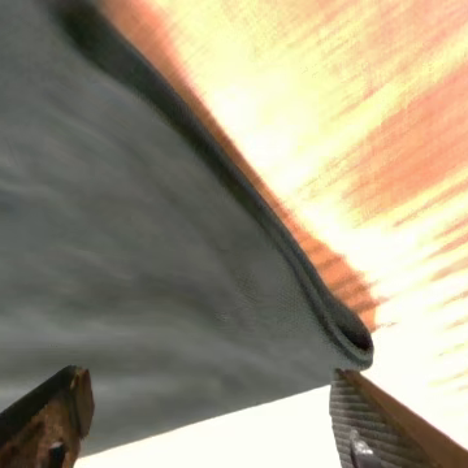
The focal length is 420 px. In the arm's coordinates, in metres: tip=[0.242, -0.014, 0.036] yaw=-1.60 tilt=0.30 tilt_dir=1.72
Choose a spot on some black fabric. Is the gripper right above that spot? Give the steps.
Black fabric: pixel (34, 239)
Going straight down, the gripper lands at: (254, 276)
Error right in the image ≈ -0.085 m
Error up in the image ≈ -0.001 m
Image right, in the arm's axes = (cos(yaw), sin(yaw)) = (cos(-1.60), sin(-1.60)) = (-0.029, -1.000)
Image up, in the arm's axes = (-sin(yaw), cos(yaw)) = (1.000, -0.029)
Move = error right * image right + error up * image up = -0.085 * (-0.029, -1.000) + (-0.001) * (1.000, -0.029) = (0.001, 0.085) m
Goal = tip + move = (0.242, -0.014) + (0.001, 0.085) = (0.243, 0.071) m
Length of the move = sqrt(0.001^2 + 0.085^2) = 0.085 m
Lined up (within 0.02 m)? 0.085 >= 0.02, so no
